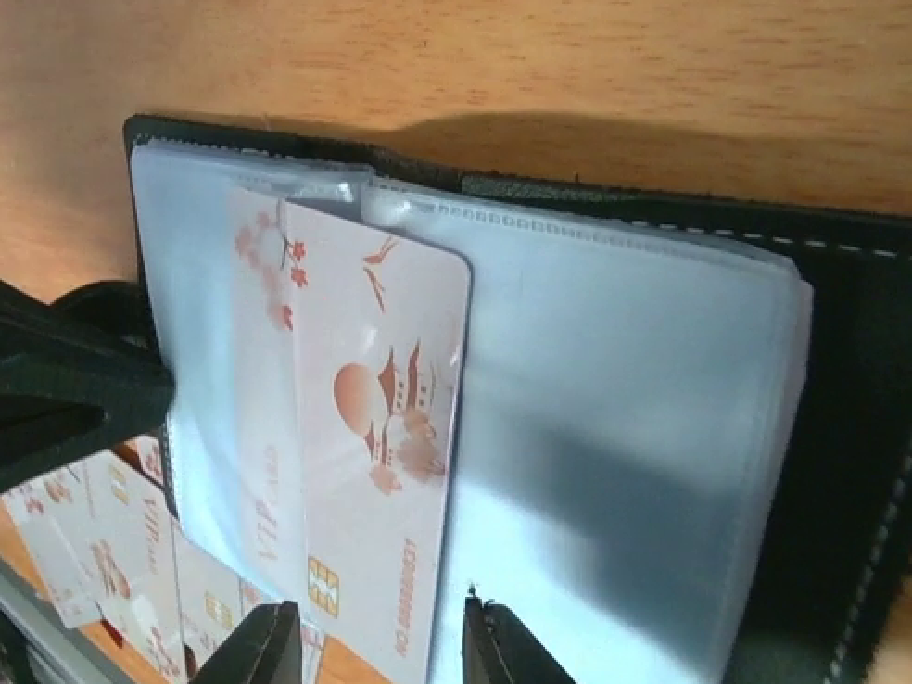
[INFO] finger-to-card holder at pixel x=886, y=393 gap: 6.5 cm
